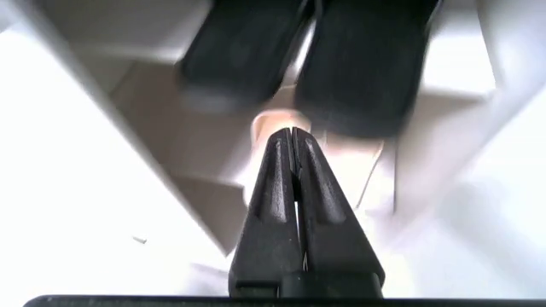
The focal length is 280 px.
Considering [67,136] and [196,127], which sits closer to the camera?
[67,136]

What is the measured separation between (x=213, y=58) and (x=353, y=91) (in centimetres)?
10.8

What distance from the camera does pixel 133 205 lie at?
43.9cm

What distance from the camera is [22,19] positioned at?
17.1 cm

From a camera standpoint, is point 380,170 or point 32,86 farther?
point 380,170

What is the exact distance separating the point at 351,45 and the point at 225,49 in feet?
0.313

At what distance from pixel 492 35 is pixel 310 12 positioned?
0.461ft

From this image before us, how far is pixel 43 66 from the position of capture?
199 millimetres

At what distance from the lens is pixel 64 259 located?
2.632ft

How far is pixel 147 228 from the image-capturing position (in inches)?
21.94

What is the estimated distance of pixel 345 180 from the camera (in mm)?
411

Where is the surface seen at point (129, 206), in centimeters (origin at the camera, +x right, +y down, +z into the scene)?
(-23.0, 8.8, 44.9)

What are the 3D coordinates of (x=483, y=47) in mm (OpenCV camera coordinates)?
(157, -78, 207)

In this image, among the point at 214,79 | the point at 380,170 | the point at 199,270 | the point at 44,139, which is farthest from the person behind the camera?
the point at 199,270

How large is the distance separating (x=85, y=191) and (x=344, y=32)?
0.439 metres

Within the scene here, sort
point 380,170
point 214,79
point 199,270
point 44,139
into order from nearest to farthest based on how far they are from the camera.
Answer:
point 214,79 → point 44,139 → point 380,170 → point 199,270

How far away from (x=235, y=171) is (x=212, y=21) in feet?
0.811

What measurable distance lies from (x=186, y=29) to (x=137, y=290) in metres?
0.743

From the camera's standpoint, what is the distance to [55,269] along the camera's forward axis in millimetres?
789

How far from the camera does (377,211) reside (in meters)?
0.402

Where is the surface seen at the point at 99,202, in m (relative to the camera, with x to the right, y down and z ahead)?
(-0.294, 0.086, 0.474)

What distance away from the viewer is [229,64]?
211 millimetres

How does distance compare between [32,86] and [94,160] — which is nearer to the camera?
[32,86]
